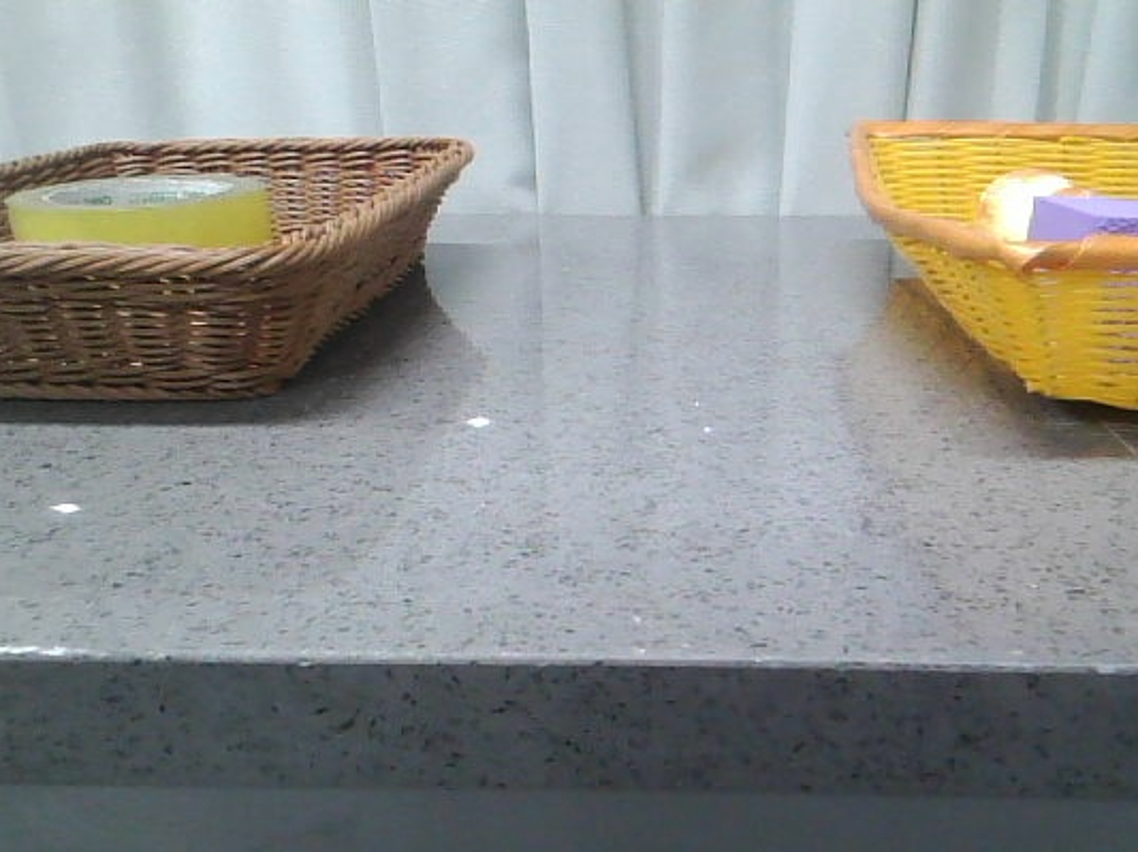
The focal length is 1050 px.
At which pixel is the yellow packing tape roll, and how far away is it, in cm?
(131, 210), 52.5 cm
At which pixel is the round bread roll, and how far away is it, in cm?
(1006, 206), 58.6 cm
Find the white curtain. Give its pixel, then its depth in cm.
(560, 107), 79.8 cm
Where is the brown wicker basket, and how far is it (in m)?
(60, 321), 0.381 m
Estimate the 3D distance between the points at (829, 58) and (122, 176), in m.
0.50
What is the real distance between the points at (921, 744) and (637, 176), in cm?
65.9
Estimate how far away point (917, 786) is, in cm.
26.2
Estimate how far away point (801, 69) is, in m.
0.80
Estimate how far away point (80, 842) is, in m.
0.30
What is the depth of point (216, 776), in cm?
26.6
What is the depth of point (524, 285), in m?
0.86
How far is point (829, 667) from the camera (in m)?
0.25
